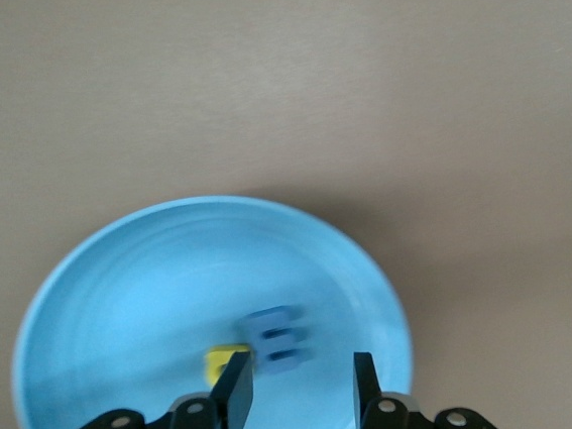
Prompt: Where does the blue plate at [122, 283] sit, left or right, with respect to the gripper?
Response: Horizontally, the blue plate at [122, 283] is offset from the gripper to the left.

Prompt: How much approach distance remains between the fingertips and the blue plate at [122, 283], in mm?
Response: Counting only the direction the gripper points, the blue plate at [122, 283] is ahead of the jaw tips by 39 mm.

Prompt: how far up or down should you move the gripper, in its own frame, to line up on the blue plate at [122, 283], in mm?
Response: In the eye-in-hand camera, the up/down gap between the gripper's aim and the blue plate at [122, 283] is 29 mm up.

